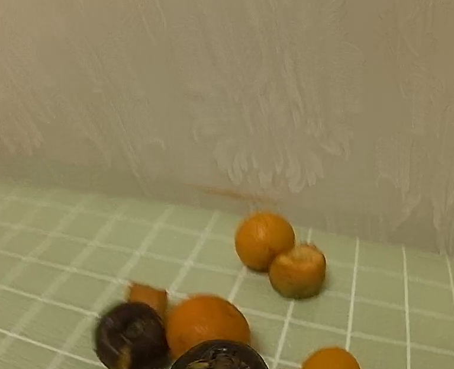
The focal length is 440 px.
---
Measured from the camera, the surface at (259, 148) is 35.5 cm away.
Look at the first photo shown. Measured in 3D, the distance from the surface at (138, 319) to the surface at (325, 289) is 12.7 cm.
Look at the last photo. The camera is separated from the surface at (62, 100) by 38.5 cm.
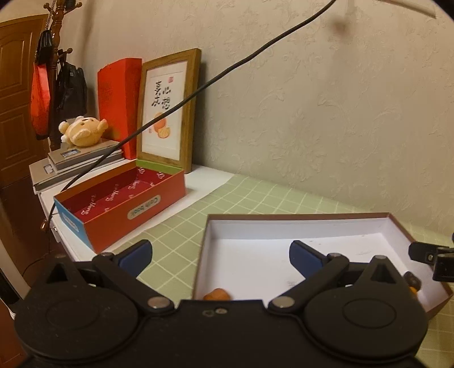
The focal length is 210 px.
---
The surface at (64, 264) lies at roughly 7.1 cm from the camera.
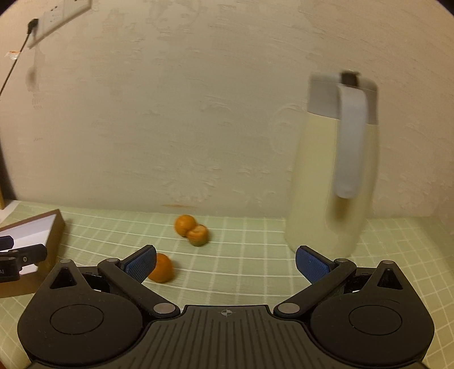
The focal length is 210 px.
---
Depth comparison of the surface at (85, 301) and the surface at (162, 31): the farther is the surface at (162, 31).
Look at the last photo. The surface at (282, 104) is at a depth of 32.1 cm.
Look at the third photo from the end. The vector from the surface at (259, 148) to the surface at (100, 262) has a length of 15.1 cm.
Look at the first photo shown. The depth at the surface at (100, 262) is 29.4 cm.
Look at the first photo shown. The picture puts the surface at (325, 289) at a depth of 27.6 cm.
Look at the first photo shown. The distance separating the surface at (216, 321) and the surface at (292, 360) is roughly 5.4 cm.
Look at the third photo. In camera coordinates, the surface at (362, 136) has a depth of 16.2 cm.
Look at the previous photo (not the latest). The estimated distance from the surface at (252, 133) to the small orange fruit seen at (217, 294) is 40.3 cm.
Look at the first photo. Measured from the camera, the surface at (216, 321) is 20.0 cm away.
